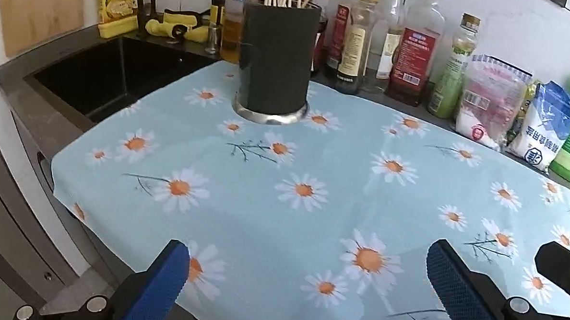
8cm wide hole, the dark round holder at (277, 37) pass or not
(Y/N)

N

